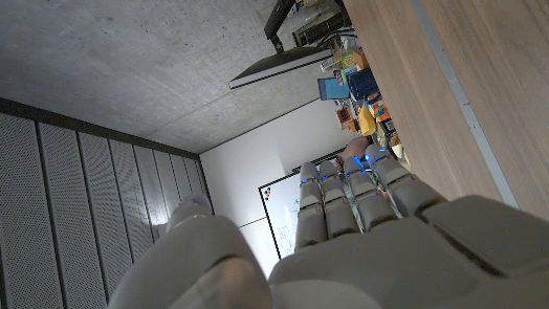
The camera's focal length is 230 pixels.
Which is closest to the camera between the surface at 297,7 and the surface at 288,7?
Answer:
the surface at 288,7
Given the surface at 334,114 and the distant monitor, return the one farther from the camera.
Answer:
the surface at 334,114
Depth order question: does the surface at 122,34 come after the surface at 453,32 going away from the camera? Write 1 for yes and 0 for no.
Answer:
1
